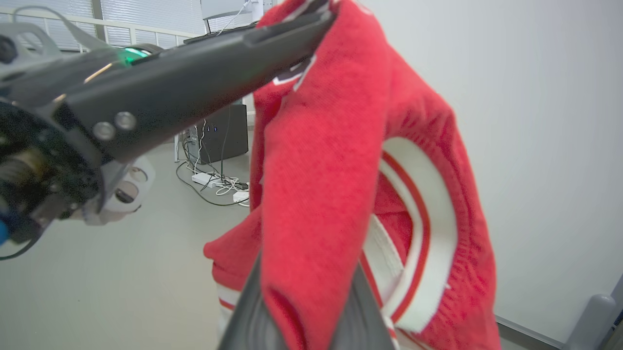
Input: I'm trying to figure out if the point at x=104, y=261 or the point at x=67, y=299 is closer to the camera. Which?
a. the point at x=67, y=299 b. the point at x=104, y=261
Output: a
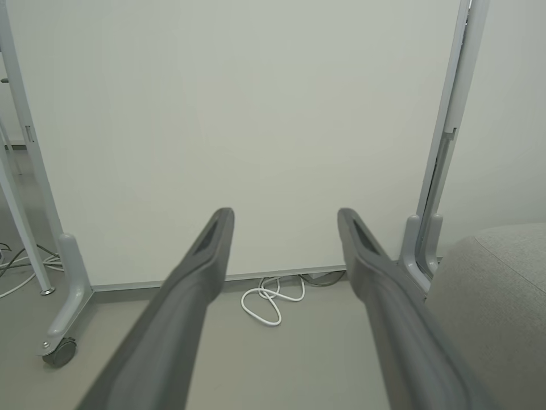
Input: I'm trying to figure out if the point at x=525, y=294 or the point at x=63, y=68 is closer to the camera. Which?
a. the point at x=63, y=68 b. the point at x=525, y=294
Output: b
